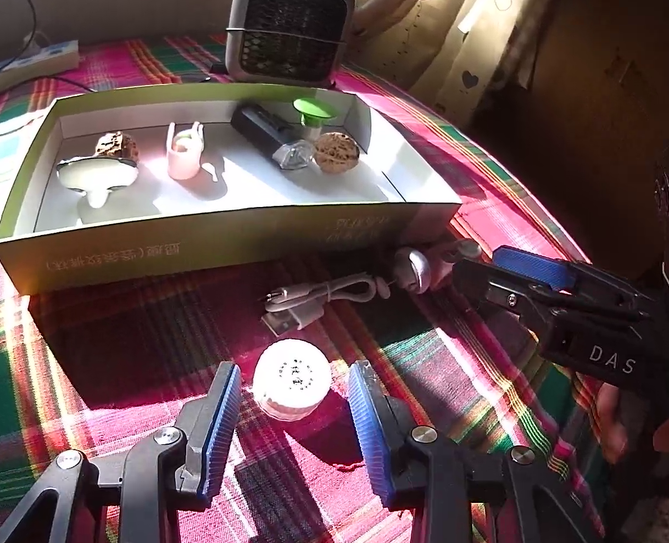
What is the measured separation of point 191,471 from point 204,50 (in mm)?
485

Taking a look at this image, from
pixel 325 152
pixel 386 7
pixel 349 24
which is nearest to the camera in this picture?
pixel 325 152

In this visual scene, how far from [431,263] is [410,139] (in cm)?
19.9

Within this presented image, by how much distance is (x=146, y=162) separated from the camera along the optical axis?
0.591ft

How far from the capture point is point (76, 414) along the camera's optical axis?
89 mm

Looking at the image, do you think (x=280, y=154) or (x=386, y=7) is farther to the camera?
(x=386, y=7)

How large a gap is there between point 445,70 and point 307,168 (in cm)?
78.2

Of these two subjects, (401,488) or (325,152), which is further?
(325,152)

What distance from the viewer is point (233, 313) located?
14.1cm

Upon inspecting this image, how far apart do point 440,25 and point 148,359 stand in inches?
33.44

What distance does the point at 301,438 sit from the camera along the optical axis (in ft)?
0.381

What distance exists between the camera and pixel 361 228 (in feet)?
0.558

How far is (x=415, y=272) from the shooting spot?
0.165 metres

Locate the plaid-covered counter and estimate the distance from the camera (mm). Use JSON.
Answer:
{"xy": [20, 383], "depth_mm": 84}

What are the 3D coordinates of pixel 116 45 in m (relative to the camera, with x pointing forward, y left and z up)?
(0.334, 0.302, 0.339)

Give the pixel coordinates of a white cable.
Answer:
[316,298]

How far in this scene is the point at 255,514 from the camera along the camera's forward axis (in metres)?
0.092

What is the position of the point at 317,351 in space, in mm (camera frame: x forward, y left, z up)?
(121, 6, -29)

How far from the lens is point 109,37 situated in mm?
361

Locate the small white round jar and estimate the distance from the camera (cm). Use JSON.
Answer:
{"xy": [293, 380], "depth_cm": 11.1}

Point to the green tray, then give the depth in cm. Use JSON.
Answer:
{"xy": [212, 246], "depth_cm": 13.4}
